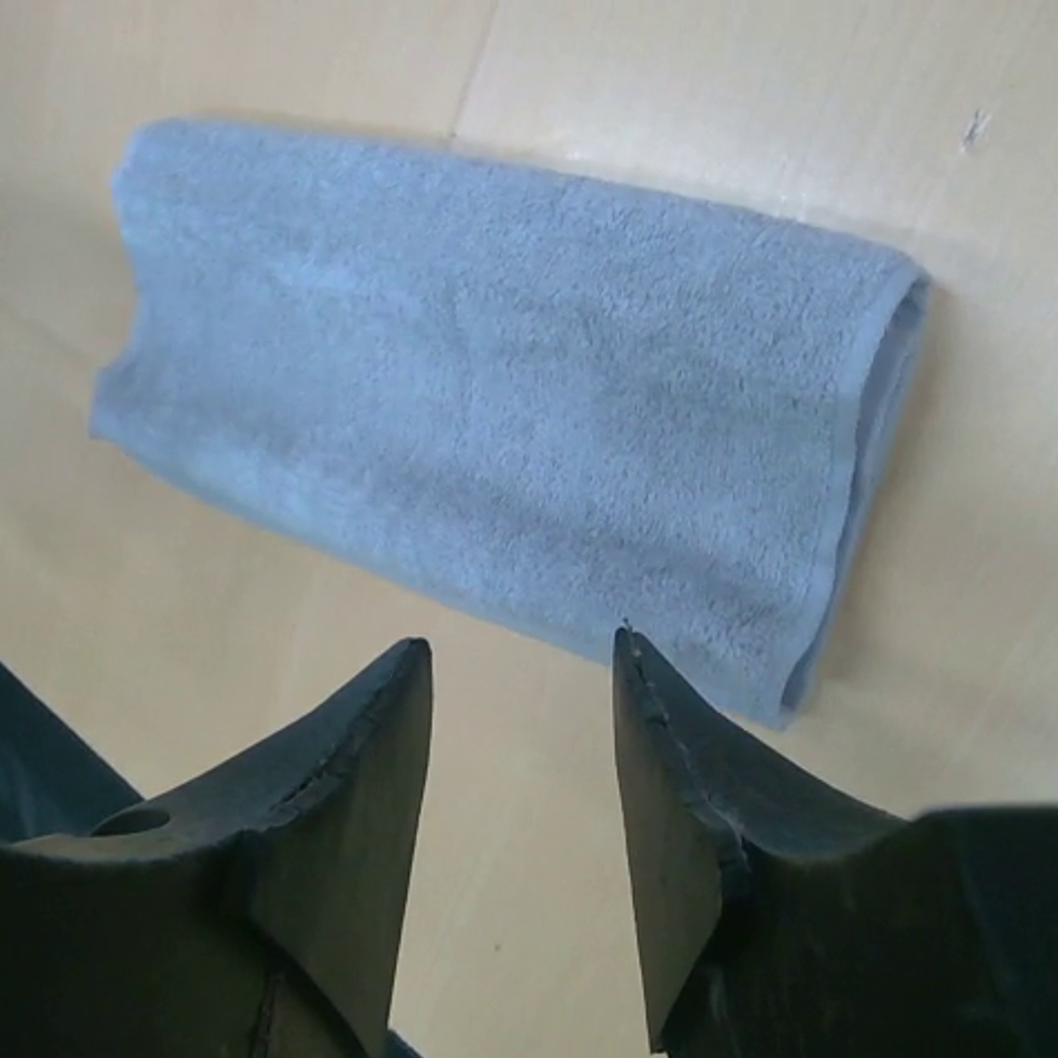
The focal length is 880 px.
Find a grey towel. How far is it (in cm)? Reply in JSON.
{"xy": [580, 406], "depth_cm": 24.1}
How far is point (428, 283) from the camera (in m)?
0.261
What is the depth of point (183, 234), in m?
0.292
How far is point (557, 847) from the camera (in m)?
0.271
